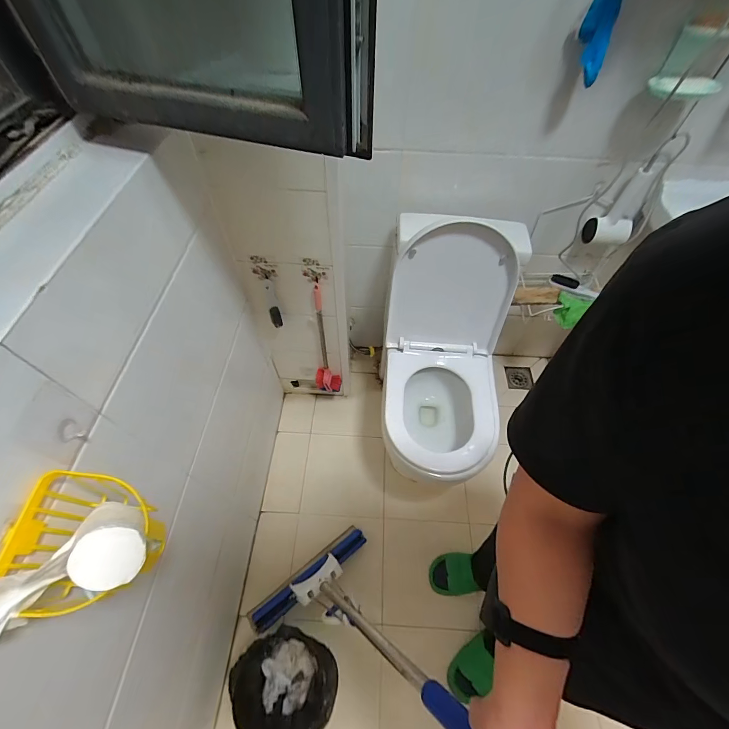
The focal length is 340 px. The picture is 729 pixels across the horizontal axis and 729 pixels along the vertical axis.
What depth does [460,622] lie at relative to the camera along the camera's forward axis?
1.061 m

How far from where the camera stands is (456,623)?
1059 mm

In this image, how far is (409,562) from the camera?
1.159 metres

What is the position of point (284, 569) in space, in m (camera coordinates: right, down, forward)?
(-0.277, 0.709, 1.193)

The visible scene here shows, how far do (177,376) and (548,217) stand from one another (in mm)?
1178

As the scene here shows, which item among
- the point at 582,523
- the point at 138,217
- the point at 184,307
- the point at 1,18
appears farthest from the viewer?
the point at 184,307

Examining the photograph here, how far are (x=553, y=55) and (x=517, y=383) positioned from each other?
1164 millimetres

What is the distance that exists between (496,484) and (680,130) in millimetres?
1101

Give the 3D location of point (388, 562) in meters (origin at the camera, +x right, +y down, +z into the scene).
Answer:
(0.082, 0.663, 1.157)

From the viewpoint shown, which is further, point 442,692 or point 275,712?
point 275,712

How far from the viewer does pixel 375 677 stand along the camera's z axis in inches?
38.83

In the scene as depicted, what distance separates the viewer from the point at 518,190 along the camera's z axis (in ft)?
3.143

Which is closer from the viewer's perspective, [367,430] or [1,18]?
[1,18]

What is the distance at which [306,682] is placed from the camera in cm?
93.0

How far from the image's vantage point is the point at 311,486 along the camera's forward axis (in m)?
1.295

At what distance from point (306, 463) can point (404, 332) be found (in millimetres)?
655

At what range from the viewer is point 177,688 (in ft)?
3.022

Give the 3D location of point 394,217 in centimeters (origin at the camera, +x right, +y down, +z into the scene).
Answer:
(9.1, -45.2, 106.4)

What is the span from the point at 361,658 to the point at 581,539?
998 millimetres

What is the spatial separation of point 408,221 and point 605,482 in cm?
90.1

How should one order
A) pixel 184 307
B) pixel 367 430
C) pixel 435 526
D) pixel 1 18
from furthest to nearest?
pixel 367 430, pixel 435 526, pixel 184 307, pixel 1 18

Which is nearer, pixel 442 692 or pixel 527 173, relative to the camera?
pixel 442 692

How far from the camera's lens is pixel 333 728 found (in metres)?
0.914
